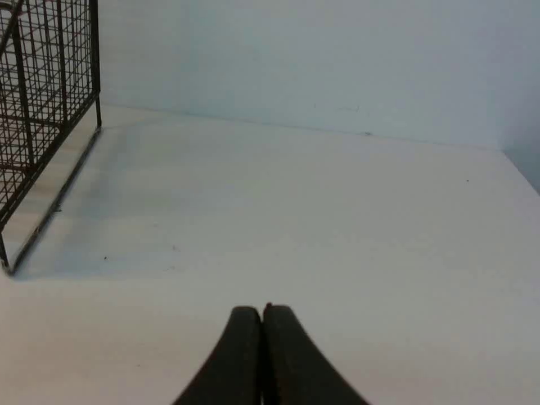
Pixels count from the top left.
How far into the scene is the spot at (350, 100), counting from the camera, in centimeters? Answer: The depth is 57.3cm.
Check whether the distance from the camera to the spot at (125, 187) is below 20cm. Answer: Nope.
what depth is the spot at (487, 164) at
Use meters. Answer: Approximately 0.570m.
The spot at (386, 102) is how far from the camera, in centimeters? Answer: Close to 57.2cm.
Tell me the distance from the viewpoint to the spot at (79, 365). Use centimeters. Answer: The spot at (79, 365) sits about 28.4cm away.
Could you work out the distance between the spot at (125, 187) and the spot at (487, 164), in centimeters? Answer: Looks like 38.6cm.
